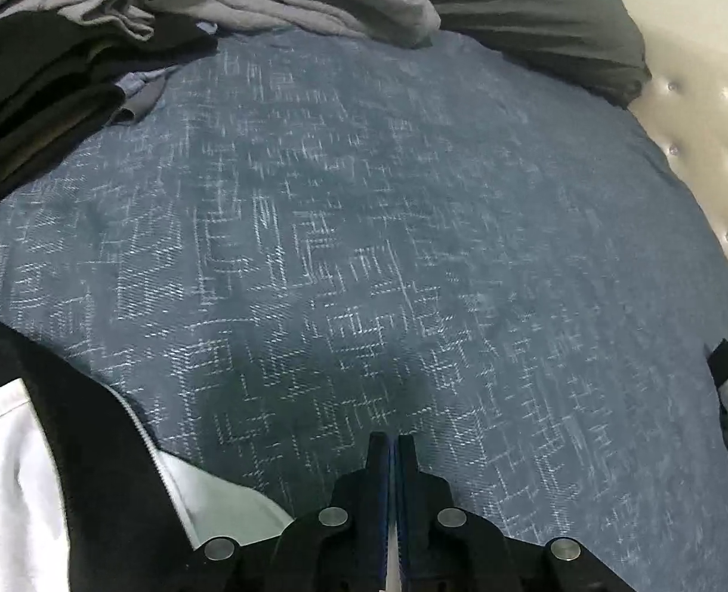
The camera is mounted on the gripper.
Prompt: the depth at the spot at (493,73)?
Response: ~0.378 meters.

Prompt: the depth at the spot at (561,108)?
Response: ~0.399 meters.

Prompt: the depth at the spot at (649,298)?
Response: ~0.265 meters.

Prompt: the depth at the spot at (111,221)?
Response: ~0.138 meters.

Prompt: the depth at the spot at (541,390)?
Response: ~0.172 meters.

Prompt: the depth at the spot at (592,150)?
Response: ~0.366 meters.

